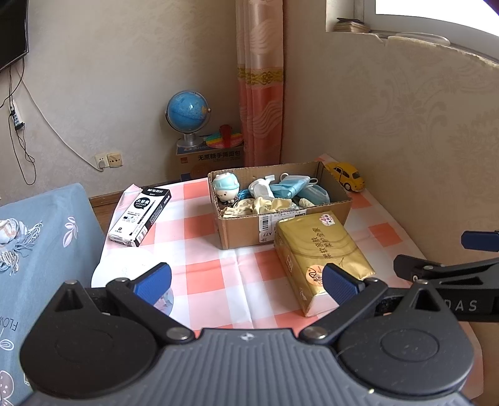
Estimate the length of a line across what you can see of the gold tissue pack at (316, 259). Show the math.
Actual size ≈ 10.5 cm
Edge pixels: (286, 274), (355, 242)
Size in the image = √((355 - 286)² + (274 - 242)²) = 76 px
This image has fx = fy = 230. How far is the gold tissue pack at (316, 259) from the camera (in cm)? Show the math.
Depth = focal length · actual size / size in the image = 230 · 10.5 / 76 = 31.8 cm
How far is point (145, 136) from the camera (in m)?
1.178
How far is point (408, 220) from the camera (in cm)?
38.5
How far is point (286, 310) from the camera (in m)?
0.288
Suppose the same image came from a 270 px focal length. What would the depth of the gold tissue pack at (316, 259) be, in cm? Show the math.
Depth = focal length · actual size / size in the image = 270 · 10.5 / 76 = 37.3 cm
